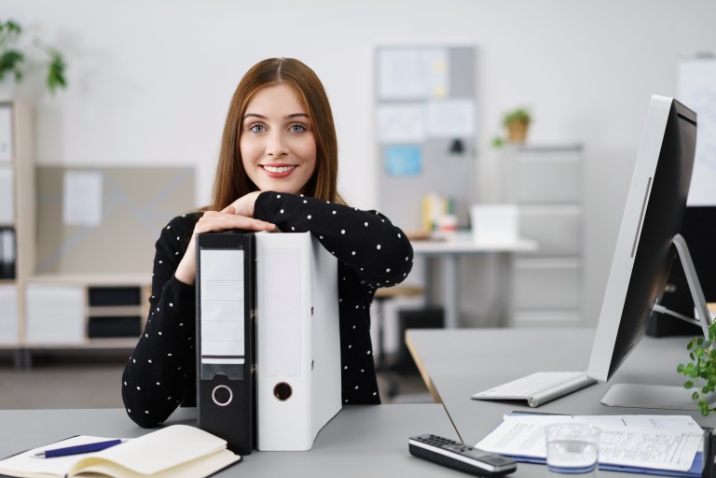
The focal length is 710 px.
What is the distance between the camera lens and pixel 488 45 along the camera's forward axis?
4777 millimetres

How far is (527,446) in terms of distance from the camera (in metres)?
0.94

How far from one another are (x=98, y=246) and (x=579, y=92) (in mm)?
3424

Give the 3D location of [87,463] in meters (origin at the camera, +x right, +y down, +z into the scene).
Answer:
(-0.31, 0.26, 0.83)

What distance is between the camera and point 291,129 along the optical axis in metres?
1.27

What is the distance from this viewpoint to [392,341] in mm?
4926

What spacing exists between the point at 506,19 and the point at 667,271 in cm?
372

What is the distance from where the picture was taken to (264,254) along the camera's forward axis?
3.05 feet

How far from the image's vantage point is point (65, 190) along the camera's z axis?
4789 mm

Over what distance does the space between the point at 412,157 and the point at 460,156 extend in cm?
32

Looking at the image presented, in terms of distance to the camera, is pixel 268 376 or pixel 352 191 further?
pixel 352 191

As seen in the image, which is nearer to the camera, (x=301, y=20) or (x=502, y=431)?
(x=502, y=431)

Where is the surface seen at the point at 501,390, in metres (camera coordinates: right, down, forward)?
(0.25, 0.27, 1.25)

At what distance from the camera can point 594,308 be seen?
16.2 feet

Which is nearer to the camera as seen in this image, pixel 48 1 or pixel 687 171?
pixel 687 171

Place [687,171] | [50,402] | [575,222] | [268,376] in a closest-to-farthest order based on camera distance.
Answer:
[268,376] < [687,171] < [50,402] < [575,222]

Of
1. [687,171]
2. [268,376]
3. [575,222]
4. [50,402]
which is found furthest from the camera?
[575,222]

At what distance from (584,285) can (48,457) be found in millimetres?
4421

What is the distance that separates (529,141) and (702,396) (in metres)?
3.73

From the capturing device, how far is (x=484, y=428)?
1055 millimetres

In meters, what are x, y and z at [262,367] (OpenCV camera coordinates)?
(-0.13, 0.17, 0.94)

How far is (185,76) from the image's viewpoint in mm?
4789

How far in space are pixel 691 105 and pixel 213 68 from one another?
310 cm
